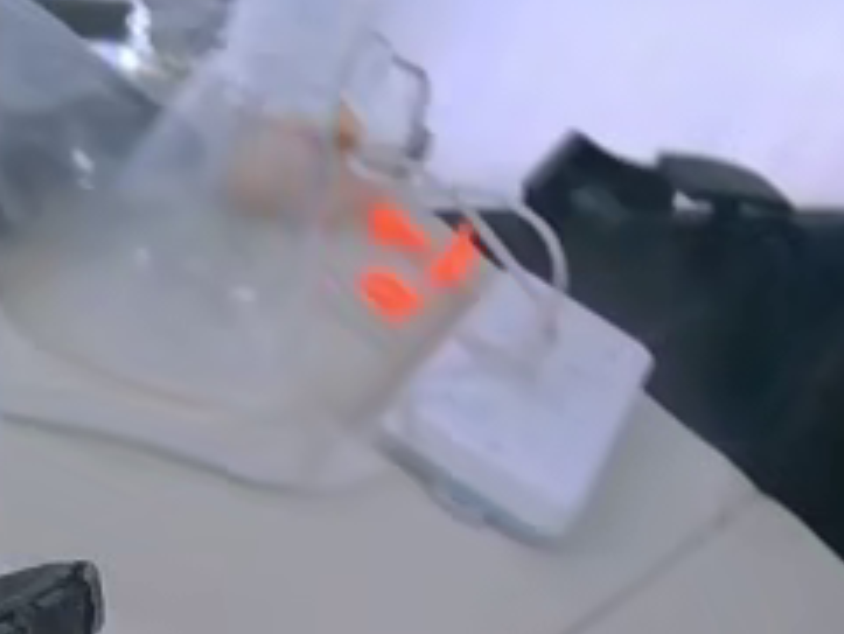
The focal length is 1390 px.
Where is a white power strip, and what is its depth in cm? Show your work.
Position in the image: (509, 418)
Edge pixels: (436, 355), (607, 458)
Size in the image = √((607 − 436)² + (458 − 355)²) = 200 px
Physical size ≈ 8.5 cm
Distance from the camera = focal length × physical size ÷ size in the image = 1390 × 8.5 ÷ 200 = 59.1 cm
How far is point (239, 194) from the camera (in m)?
0.531
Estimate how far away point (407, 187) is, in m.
0.710
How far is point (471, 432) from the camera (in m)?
0.552
